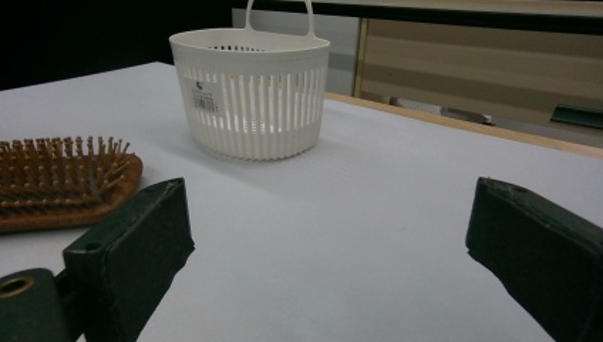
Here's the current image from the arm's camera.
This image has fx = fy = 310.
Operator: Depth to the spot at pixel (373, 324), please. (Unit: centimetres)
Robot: The depth is 15.3 cm.
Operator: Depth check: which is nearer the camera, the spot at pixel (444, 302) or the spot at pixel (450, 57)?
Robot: It's the spot at pixel (444, 302).
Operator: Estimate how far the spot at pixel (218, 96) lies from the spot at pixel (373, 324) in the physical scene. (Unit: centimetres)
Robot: 20.5 cm
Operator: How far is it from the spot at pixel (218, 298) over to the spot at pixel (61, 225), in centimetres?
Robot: Straight line: 12.5 cm.
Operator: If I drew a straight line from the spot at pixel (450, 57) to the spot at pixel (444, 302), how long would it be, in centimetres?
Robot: Best guess: 132.1 cm.
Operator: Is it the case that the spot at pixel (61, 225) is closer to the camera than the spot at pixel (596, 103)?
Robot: yes
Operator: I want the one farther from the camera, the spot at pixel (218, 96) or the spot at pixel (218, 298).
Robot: The spot at pixel (218, 96) is the farther one.
